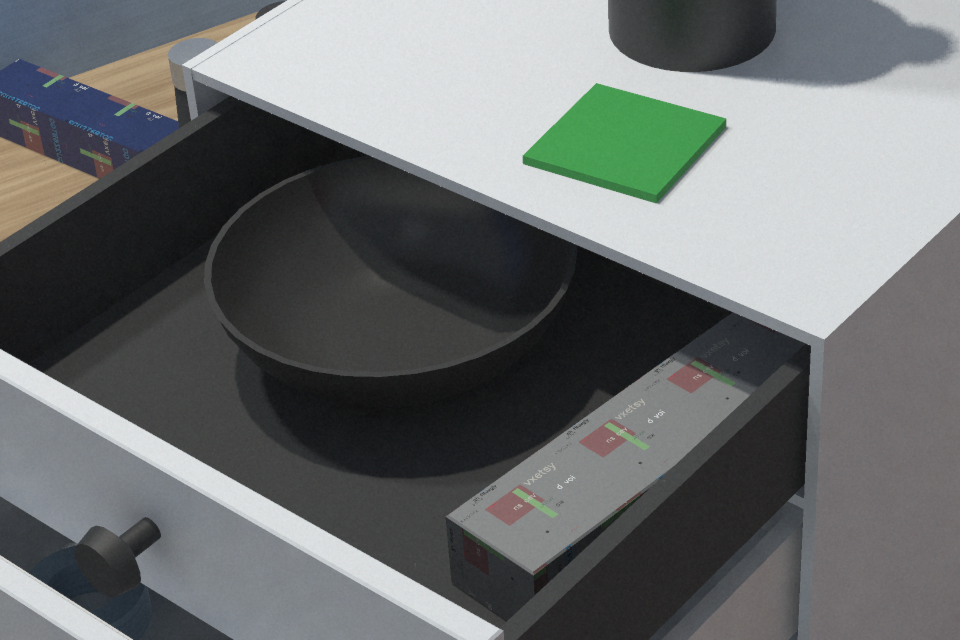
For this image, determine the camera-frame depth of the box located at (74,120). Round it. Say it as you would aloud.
one hundred fifty-three centimetres
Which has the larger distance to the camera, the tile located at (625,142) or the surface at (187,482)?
the tile located at (625,142)
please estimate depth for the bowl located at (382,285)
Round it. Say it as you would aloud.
ninety-nine centimetres
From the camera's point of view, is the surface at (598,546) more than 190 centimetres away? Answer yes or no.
no
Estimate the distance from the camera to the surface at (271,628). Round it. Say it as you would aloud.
eighty-one centimetres
